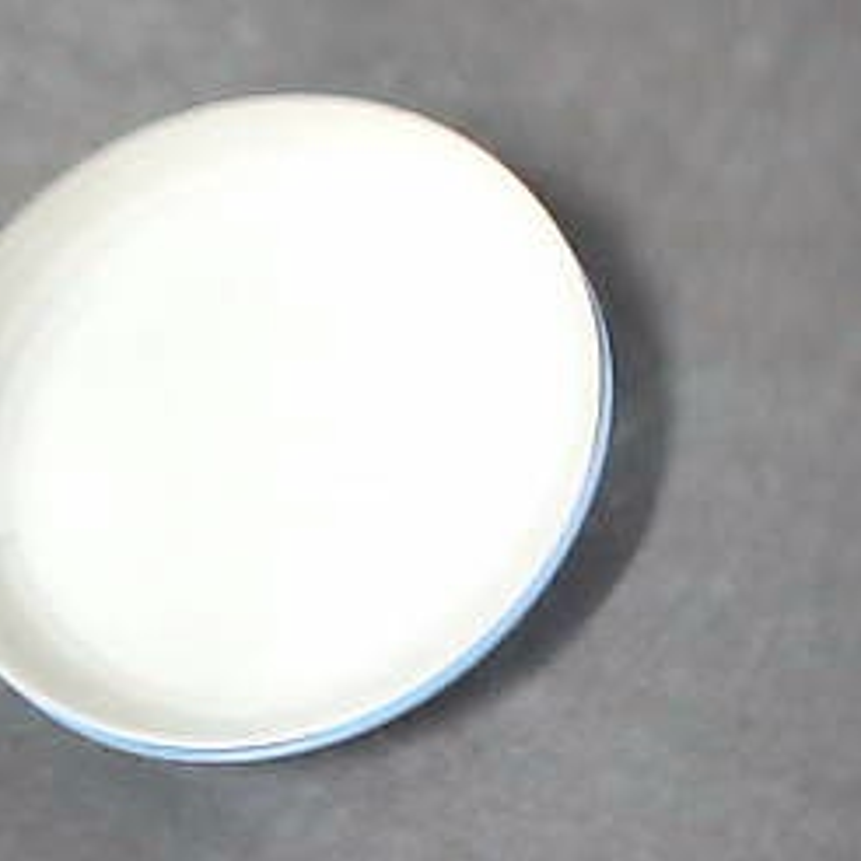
Determine whether the white plate at <264, 400> is narrower than 4 inches. Reply YES or NO.
NO

Camera-to-white plate at <264, 400> range? Tell me briefly.
Around 18.3 inches.

